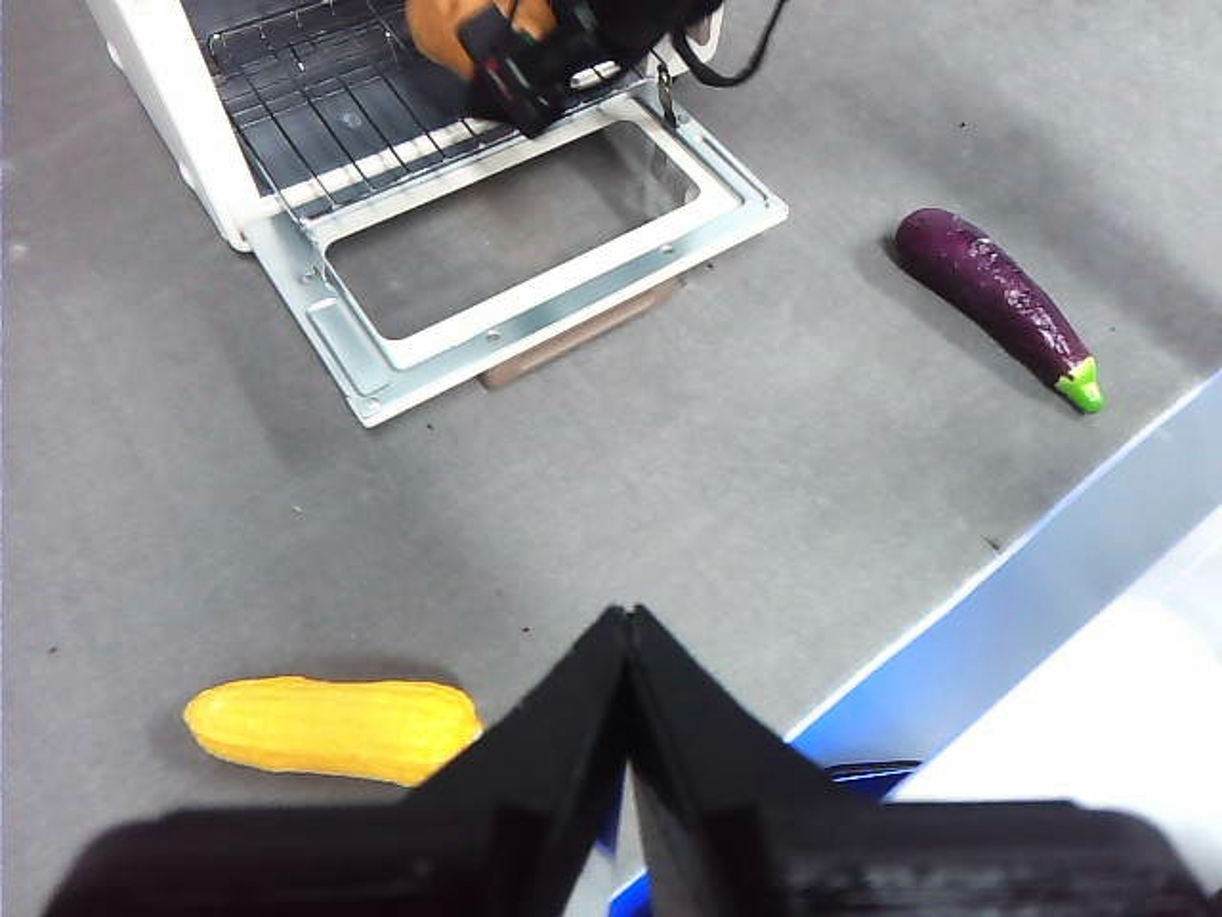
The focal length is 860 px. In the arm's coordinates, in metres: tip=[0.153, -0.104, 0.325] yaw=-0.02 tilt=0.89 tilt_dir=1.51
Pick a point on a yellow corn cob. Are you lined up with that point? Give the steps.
Yellow corn cob: at (379, 730)
Spot straight below the gripper: (595, 877)
Error right in the image ≈ -0.098 m
Error up in the image ≈ 0.055 m
Image right, in the arm's axes = (cos(yaw), sin(yaw)) = (cos(-0.02), sin(-0.02)) = (1.000, -0.020)
Image up, in the arm's axes = (-sin(yaw), cos(yaw)) = (0.020, 1.000)
Move = error right × image right + error up × image up = -0.098 × (1.000, -0.020) + 0.055 × (0.020, 1.000) = (-0.097, 0.057) m
Goal = tip + move = (0.153, -0.104) + (-0.097, 0.057) = (0.056, -0.047) m
Distance to move = √((-0.097)² + 0.057²) = 0.113 m
Lined up (within 0.02 m)? 0.113 ≥ 0.02, so no
